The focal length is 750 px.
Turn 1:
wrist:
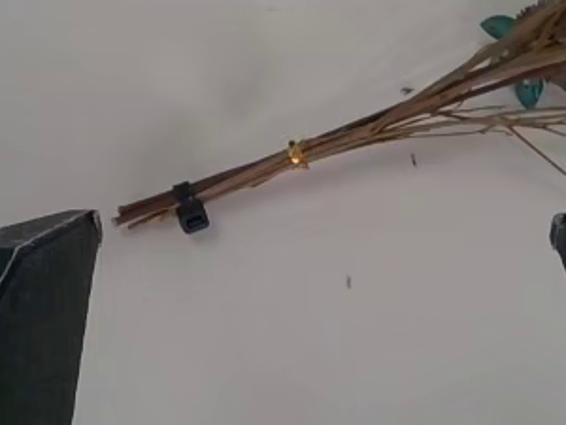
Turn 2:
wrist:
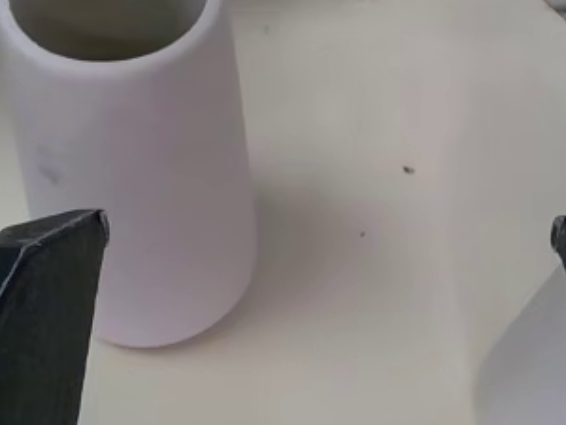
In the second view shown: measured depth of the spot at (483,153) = 35.4 cm.
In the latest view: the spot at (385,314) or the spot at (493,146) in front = The spot at (385,314).
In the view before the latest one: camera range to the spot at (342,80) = 27.2 cm.
